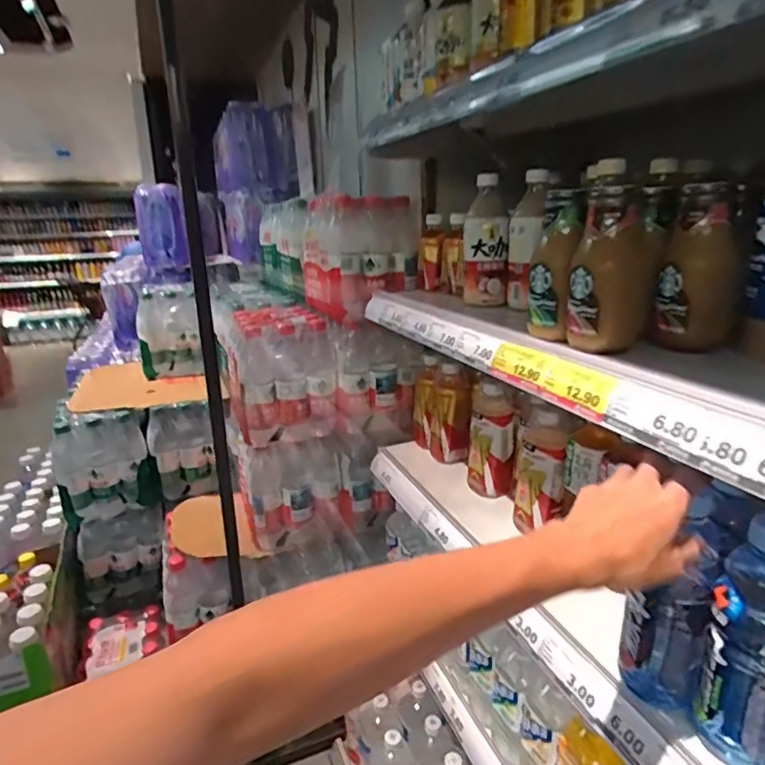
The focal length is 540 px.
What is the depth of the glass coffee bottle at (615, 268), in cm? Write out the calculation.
Edges: (628, 185), (596, 354)
Physical size ≈ 16.7 cm
Size in pixels = √((628 − 596)² + (354 − 185)²) = 172 px
Distance from the camera = focal length × physical size ÷ size in pixels = 540 × 16.7 ÷ 172 = 52.4 cm
